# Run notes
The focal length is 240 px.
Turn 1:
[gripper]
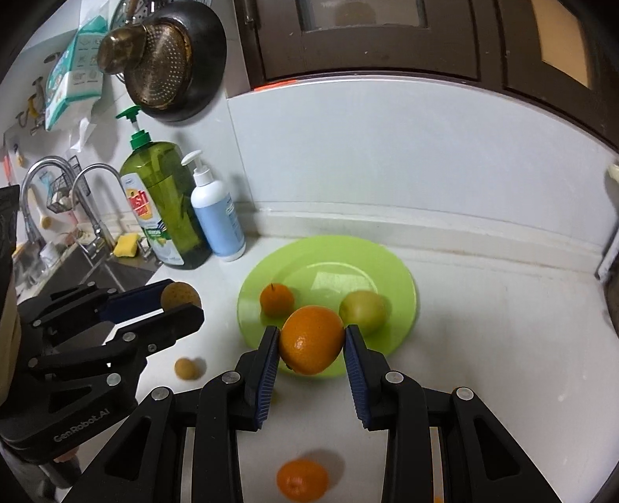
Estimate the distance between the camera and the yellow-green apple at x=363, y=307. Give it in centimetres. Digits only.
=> 23.1
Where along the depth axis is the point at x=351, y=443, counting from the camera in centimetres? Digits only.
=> 16.6
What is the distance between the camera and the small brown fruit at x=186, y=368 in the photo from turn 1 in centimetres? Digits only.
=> 22.4
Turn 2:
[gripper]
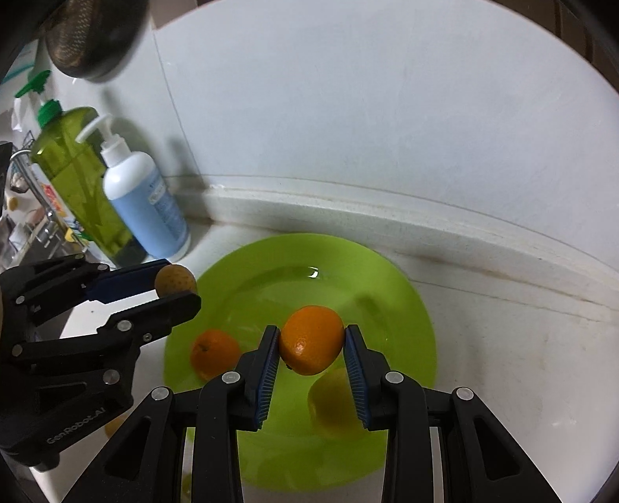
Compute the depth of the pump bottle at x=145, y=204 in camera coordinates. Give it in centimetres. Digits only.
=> 19.1
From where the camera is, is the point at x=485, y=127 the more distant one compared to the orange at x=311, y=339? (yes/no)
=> Yes
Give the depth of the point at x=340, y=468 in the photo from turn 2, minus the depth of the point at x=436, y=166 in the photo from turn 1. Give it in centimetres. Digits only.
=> -17.1
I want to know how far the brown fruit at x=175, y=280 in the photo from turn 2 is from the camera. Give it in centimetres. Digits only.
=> 12.2
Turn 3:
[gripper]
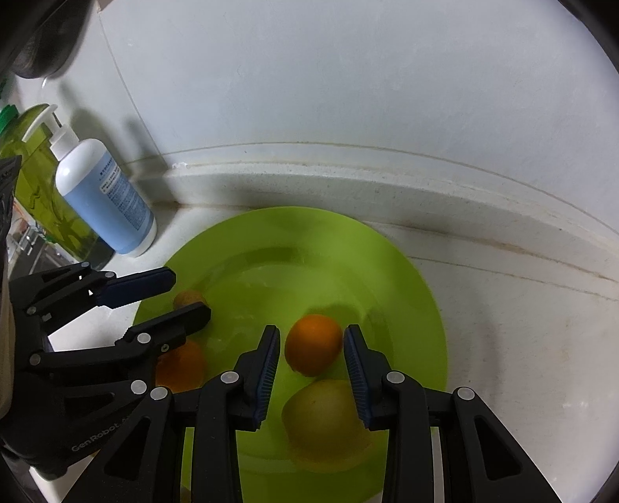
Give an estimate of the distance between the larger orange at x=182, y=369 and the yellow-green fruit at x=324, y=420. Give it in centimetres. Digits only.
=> 8.7
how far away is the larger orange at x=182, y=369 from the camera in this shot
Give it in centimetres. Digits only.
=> 11.5
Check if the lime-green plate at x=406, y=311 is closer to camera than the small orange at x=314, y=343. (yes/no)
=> No
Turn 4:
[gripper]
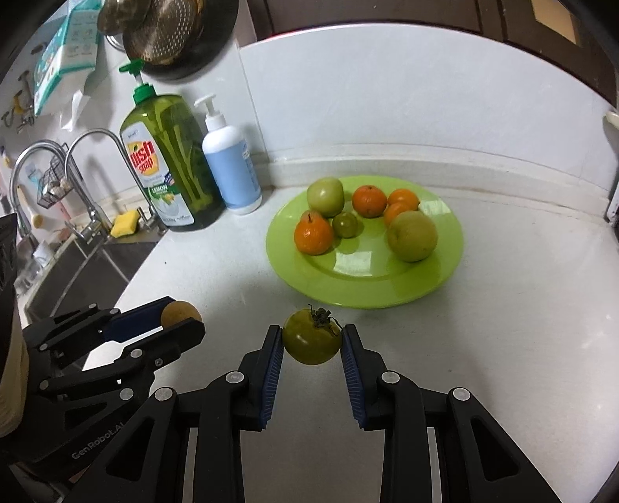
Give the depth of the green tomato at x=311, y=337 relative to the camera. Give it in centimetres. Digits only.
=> 10.7
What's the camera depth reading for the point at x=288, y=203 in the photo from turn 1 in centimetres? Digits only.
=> 39.7
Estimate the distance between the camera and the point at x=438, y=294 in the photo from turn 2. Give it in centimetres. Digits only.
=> 20.4
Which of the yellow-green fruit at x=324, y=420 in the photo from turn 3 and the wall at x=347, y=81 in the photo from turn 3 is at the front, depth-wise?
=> yellow-green fruit
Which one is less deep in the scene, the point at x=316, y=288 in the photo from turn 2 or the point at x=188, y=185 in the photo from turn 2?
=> point at x=316, y=288 in the photo from turn 2
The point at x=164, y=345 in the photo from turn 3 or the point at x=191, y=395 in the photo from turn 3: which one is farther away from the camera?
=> point at x=164, y=345 in the photo from turn 3
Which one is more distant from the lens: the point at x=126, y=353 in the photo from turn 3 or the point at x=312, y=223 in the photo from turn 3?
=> point at x=312, y=223 in the photo from turn 3
